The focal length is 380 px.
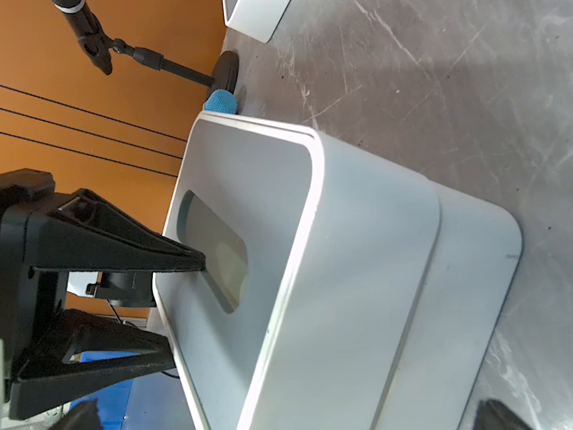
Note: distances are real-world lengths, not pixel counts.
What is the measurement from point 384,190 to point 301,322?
0.175ft

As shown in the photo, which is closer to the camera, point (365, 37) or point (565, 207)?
point (565, 207)

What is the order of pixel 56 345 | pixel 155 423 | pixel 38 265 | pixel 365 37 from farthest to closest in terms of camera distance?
pixel 155 423 > pixel 365 37 > pixel 56 345 > pixel 38 265

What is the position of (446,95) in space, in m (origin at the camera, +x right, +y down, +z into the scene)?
(0.102, -0.071, 0.240)

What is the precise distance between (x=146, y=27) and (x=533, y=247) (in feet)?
2.399

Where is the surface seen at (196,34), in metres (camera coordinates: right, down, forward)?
(-0.178, -0.333, 0.743)

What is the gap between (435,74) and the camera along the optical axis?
251mm

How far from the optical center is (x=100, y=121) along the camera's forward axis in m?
0.717

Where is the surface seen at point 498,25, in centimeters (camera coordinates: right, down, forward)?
(12.2, -10.2, 21.6)

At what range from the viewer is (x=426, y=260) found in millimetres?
153

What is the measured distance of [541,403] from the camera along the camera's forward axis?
0.548 feet

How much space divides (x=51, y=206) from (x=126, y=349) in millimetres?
79

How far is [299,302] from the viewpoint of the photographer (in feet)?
0.429

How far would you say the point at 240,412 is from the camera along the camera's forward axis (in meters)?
0.139

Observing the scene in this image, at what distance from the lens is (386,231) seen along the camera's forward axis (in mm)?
140

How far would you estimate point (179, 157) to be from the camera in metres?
0.798

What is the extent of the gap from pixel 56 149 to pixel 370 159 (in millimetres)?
725

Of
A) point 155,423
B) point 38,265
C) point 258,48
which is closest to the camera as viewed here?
point 38,265

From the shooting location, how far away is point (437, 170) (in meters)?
0.237

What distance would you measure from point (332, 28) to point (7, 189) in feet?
1.043

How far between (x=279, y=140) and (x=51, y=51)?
27.13 inches

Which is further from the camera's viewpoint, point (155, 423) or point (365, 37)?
point (155, 423)

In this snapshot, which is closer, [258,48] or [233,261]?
[233,261]
